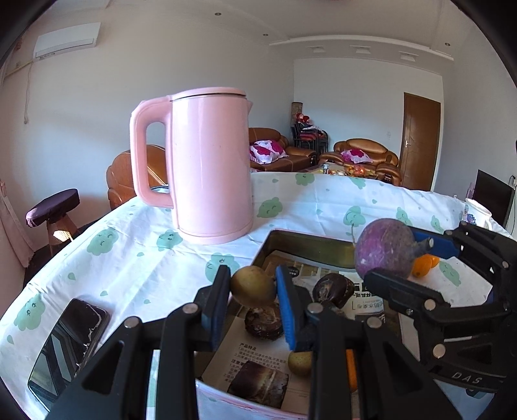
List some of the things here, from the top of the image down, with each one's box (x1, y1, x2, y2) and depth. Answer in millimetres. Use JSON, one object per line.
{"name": "pink electric kettle", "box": [130, 87, 253, 245], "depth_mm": 279}
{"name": "brown leather sofa", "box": [249, 128, 317, 172], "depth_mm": 3010}
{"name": "brown leather sofa", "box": [319, 138, 402, 186], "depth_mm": 2937}
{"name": "brown leather sofa", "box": [106, 144, 168, 210], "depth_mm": 1332}
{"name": "dark brown water chestnut", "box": [312, 273, 354, 309], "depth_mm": 175}
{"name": "dark brown water chestnut", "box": [245, 302, 283, 340], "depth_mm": 154}

